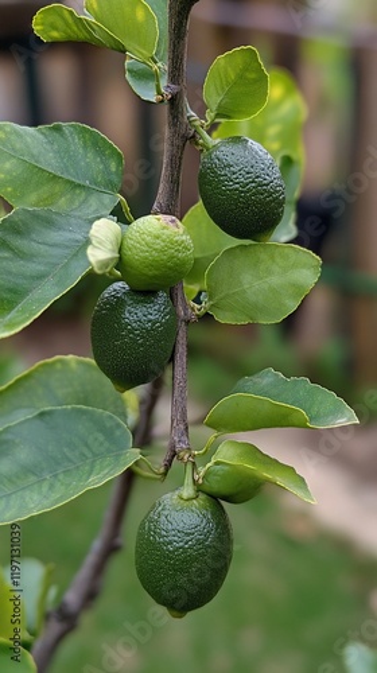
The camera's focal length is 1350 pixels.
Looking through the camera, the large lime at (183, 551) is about 635 millimeters away.
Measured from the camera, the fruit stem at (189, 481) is 656 millimeters away.
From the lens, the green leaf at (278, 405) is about 619 millimeters away.
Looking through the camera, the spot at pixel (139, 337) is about 641 millimeters away.
